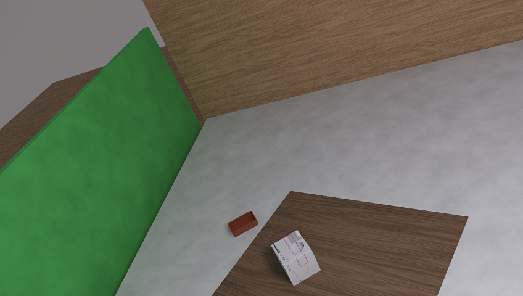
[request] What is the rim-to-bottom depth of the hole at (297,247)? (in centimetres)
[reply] ~1 cm
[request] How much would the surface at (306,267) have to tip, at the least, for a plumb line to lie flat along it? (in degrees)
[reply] ~0°
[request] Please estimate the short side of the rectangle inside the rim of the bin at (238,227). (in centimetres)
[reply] ~4 cm
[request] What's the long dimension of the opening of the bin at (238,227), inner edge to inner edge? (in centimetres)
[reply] ~6 cm
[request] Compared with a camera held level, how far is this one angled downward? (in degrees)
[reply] ~30°
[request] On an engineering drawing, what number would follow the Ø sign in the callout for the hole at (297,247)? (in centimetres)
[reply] ~3 cm
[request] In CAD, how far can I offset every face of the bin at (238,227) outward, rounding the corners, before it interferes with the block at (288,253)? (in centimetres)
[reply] ~16 cm
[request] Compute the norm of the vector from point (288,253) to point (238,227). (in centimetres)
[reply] ~25 cm
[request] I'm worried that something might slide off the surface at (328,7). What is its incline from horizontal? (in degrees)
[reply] ~90°
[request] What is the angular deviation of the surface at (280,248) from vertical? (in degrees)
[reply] ~90°
